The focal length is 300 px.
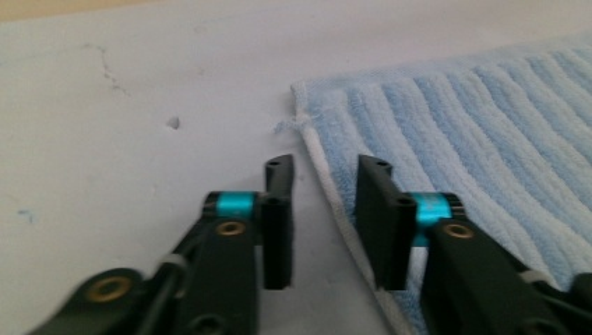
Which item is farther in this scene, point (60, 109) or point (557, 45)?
point (557, 45)

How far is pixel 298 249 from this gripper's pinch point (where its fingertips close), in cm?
2.4

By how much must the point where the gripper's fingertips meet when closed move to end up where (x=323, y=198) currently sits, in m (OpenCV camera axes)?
(0.000, 0.004, -0.001)

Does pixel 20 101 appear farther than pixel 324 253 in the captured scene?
Yes

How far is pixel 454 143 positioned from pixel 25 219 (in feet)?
0.534

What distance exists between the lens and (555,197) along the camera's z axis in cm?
12.7

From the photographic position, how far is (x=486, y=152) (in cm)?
12.9

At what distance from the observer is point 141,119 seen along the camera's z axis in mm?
129

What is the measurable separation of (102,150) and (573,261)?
7.12 inches

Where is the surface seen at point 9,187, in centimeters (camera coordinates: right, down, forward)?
(-10.3, 0.7, 10.8)

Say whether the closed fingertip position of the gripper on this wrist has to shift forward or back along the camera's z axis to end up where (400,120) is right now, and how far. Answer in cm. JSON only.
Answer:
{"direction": "forward", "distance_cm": 2.8}

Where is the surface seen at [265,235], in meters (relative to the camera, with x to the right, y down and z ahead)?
(-0.007, 0.016, 0.074)

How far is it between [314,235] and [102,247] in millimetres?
72

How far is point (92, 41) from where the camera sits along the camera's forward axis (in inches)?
6.01

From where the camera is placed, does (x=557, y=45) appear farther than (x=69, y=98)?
Yes

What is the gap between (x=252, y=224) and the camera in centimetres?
7.0

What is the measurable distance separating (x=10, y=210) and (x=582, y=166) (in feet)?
0.760

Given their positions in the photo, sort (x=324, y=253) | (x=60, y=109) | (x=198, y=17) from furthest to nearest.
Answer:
(x=198, y=17)
(x=60, y=109)
(x=324, y=253)

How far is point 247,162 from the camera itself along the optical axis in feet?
0.402

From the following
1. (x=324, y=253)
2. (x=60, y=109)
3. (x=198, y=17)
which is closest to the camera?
(x=324, y=253)

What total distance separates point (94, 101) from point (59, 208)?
2.02 inches

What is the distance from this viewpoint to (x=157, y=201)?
0.110 meters

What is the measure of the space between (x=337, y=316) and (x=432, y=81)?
0.411ft

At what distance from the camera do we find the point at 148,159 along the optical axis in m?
0.119

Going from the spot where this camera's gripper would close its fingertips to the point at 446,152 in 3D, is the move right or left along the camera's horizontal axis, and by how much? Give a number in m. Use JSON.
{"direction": "right", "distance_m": 0.050}

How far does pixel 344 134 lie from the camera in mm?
131

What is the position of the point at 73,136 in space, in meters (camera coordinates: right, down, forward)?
(-0.091, -0.013, 0.122)
